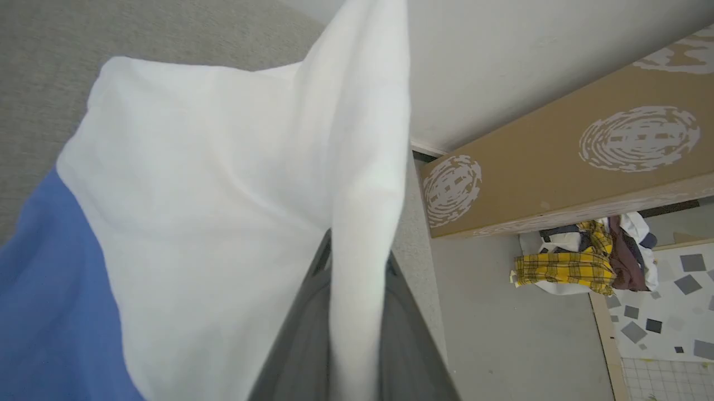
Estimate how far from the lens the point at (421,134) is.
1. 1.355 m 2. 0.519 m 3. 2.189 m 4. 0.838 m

4

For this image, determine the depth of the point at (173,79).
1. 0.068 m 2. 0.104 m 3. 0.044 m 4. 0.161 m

4

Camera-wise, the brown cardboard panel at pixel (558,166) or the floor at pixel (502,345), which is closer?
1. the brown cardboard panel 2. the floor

1

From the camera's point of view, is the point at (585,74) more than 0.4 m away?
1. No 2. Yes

2

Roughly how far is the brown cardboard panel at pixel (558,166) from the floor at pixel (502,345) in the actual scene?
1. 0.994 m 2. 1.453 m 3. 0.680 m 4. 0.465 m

3

